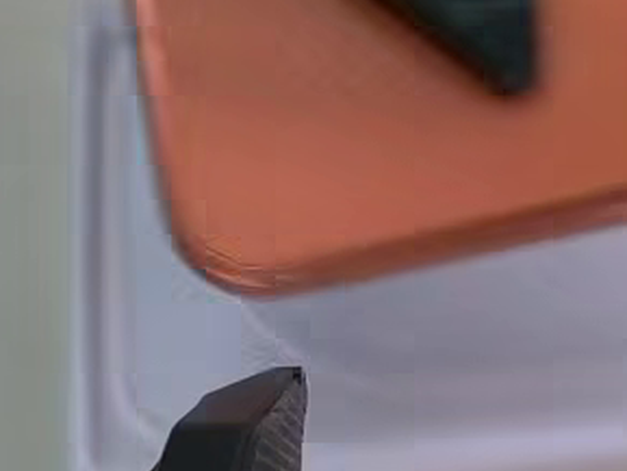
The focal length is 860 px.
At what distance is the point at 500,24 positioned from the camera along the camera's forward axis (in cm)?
10.5

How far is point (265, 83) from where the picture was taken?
0.11 metres

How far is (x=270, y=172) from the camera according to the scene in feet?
0.35

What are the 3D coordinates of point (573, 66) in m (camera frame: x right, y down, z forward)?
(0.033, -0.021, 0.108)

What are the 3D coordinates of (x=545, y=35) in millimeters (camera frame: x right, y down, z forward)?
(29, -25, 108)

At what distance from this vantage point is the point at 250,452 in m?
0.07

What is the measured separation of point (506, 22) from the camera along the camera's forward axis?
4.14 inches

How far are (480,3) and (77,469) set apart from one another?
99mm

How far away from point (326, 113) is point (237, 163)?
0.01 m

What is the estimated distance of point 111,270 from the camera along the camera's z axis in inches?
6.60

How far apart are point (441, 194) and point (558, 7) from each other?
0.093 ft

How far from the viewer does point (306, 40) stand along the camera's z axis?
0.11 metres

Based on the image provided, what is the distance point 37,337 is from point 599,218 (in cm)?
10.3

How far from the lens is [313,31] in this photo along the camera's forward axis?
111 millimetres

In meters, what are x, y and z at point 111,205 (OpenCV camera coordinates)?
(-0.039, -0.006, 0.176)

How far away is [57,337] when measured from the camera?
15.9 centimetres
